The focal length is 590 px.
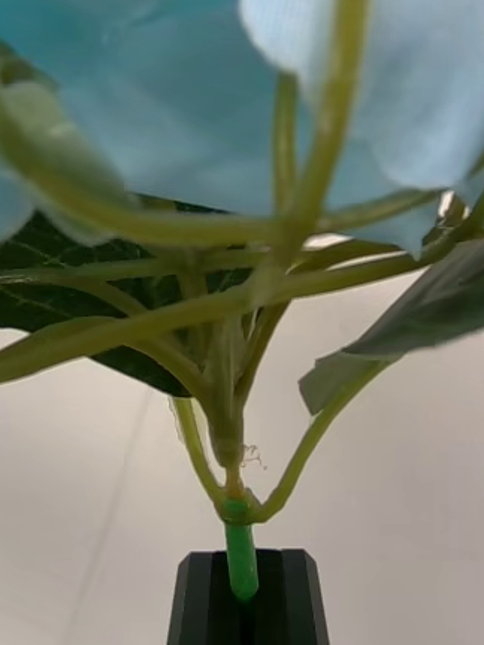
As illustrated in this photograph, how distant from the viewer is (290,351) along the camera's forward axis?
25.3cm

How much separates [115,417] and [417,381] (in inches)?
5.41

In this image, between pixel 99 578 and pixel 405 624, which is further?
pixel 99 578

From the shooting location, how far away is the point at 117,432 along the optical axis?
0.279 meters

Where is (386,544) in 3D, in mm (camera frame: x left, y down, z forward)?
(-59, 90, 246)

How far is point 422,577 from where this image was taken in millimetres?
242

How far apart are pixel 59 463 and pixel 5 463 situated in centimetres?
3.1

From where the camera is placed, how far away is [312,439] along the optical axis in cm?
25.1

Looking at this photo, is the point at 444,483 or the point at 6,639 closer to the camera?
the point at 444,483

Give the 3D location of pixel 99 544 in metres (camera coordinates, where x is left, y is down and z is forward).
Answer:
(0.067, 0.105, 0.285)

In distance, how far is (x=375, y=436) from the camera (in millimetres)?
245

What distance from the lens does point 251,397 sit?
25.9 centimetres

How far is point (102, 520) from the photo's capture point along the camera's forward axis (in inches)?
11.16

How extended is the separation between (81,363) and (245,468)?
0.304 feet

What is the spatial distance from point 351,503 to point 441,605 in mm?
51

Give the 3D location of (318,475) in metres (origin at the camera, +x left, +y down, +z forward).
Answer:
(-0.032, 0.064, 0.253)

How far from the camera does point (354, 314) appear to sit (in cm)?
24.5

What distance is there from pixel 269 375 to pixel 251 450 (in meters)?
0.033

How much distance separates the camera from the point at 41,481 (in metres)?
0.293

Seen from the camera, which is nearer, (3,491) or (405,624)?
(405,624)

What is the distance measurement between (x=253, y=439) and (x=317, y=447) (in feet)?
0.092
